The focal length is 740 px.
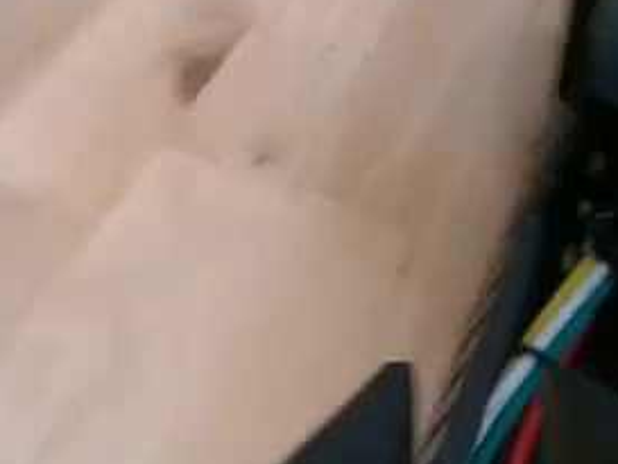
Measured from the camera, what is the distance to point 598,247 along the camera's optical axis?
0.22 metres

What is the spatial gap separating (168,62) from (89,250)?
0.263ft

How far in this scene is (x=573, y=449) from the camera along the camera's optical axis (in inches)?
3.52

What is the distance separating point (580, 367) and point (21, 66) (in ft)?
0.65

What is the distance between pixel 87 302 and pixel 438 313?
0.323ft

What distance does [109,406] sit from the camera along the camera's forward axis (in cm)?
18.7

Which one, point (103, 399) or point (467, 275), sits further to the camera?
point (467, 275)

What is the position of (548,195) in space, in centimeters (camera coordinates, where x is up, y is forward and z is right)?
(1.2, 23.8, 8.1)

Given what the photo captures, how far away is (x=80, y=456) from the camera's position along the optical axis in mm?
179

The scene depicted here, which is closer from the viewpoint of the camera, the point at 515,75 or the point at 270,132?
the point at 270,132

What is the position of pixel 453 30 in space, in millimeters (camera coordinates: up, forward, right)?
(83, 302, 61)

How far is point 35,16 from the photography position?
0.861 feet

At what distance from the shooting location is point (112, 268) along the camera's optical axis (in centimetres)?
21.1

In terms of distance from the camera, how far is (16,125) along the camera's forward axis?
23.4 cm

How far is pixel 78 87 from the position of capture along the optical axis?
9.75 inches

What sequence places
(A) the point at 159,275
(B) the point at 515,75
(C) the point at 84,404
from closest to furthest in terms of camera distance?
(C) the point at 84,404 < (A) the point at 159,275 < (B) the point at 515,75

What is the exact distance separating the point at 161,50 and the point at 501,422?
0.553 ft

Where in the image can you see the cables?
(487,456)
